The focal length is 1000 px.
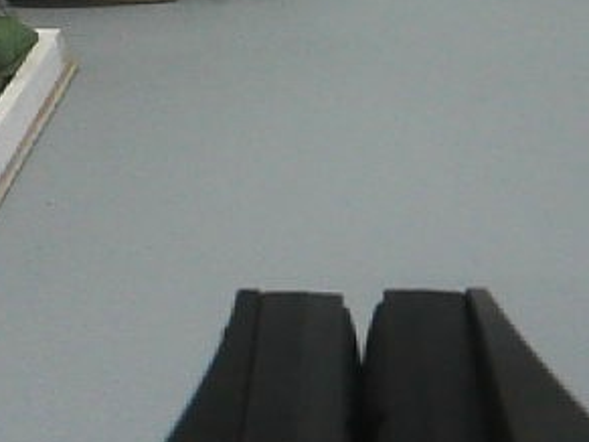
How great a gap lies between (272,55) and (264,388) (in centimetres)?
195.1

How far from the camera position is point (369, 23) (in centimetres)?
212.7

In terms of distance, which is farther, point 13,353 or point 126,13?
point 126,13

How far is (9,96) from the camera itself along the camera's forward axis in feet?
5.838

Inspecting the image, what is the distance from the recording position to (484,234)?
1.545m

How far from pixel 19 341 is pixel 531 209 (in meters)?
0.784

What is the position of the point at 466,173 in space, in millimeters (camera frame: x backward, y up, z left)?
(-1675, 79, -289)

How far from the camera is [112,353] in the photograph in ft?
4.602

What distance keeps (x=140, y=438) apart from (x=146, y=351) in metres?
0.145

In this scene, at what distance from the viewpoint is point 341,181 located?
1.676 metres

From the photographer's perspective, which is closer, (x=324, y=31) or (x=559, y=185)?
(x=559, y=185)

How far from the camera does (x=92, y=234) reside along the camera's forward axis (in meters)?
1.607

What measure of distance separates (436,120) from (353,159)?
19.2 centimetres

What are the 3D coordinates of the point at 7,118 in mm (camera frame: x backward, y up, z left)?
(-1749, 177, 489)

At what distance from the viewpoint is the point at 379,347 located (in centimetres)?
13.1

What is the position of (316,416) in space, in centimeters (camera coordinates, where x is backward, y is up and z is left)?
(-11.5, -2.1, -0.3)

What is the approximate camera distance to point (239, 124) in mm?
1836

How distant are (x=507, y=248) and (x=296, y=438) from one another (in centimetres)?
144.0

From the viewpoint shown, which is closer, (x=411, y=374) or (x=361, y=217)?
(x=411, y=374)

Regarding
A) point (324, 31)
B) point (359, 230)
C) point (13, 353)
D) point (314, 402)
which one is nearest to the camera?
point (314, 402)

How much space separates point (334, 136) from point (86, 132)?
45.2 cm

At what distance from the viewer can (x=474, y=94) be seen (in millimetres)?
1871

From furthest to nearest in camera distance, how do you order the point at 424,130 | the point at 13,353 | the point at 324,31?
the point at 324,31 → the point at 424,130 → the point at 13,353
